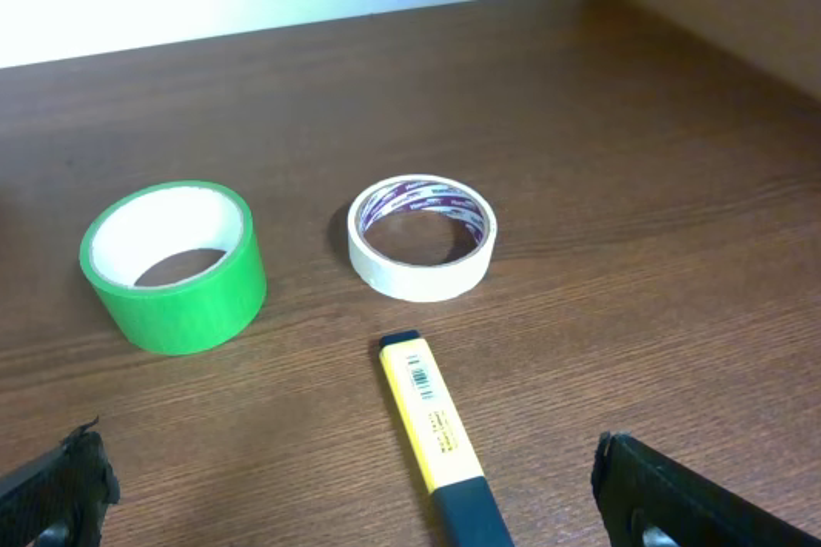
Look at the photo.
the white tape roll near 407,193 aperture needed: 8.5 centimeters.
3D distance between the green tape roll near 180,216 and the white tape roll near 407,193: 14.6 centimeters.
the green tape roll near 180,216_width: 8.0 centimeters.
